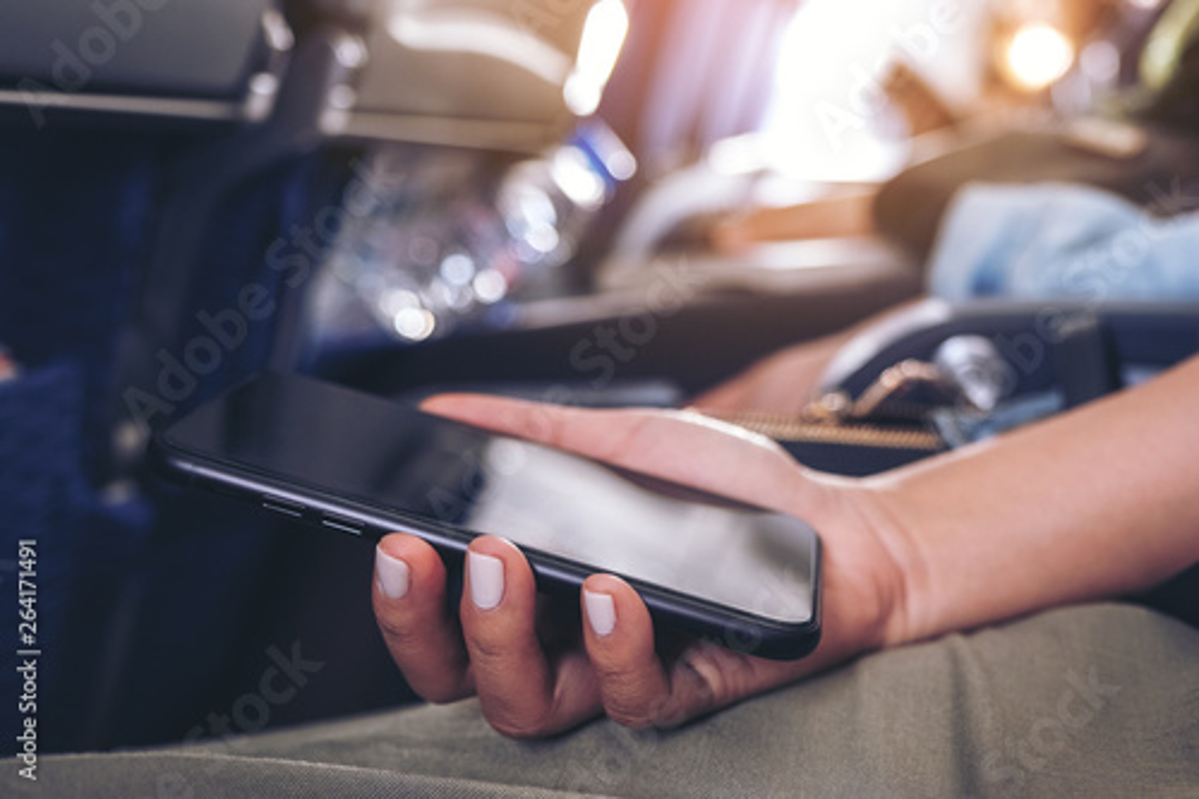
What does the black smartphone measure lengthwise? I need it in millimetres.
133
